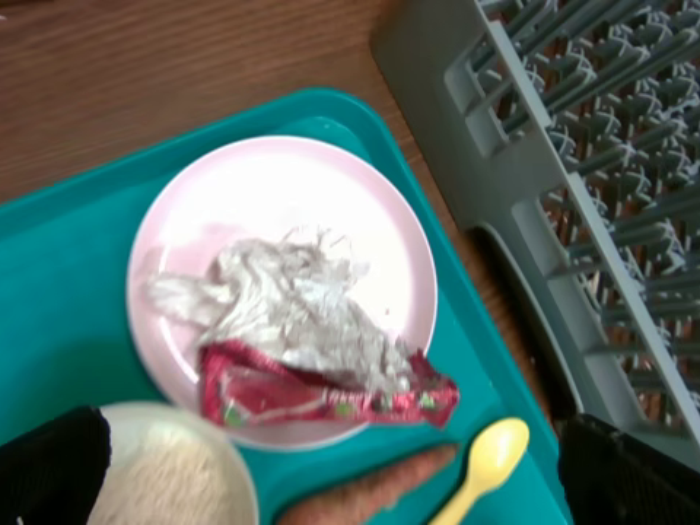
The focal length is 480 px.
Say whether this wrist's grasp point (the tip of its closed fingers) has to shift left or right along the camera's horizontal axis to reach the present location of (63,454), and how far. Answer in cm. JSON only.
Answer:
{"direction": "left", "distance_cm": 4.5}

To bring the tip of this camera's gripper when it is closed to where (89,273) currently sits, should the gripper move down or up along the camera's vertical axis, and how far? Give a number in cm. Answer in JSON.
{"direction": "up", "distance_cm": 2.8}

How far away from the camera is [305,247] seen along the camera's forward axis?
0.989ft

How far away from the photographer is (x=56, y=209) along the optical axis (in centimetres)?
26.2

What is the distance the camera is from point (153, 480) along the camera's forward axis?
0.226 meters

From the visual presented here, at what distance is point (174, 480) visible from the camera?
0.226 metres

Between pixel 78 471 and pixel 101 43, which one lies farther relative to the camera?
pixel 101 43

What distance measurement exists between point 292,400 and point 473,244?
183mm

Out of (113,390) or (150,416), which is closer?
(150,416)

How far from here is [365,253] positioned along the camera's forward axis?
31.4cm

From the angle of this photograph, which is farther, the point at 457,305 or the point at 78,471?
the point at 457,305

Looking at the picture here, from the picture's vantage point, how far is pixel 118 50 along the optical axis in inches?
11.71

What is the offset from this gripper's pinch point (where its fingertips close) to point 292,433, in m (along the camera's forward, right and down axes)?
(0.172, -0.029, 0.063)

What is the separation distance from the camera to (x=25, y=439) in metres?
0.073

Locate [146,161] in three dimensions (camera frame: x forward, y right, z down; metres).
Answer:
(0.278, -0.121, -0.060)

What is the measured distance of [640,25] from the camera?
1.350 feet

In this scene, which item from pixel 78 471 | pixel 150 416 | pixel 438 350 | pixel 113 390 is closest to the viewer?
pixel 78 471

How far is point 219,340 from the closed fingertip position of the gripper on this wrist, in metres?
0.169

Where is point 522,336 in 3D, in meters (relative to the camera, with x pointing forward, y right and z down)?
(0.352, 0.127, 0.054)

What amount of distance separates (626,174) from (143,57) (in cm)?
36.6

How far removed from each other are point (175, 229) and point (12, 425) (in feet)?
0.436

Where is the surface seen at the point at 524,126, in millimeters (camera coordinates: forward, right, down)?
(278, 101, -79)

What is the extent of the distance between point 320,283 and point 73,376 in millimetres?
145

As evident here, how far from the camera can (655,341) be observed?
0.259m

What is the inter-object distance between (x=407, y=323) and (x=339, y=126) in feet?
0.474

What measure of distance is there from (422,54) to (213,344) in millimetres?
228

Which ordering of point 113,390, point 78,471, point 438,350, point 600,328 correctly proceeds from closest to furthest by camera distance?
point 78,471
point 113,390
point 600,328
point 438,350
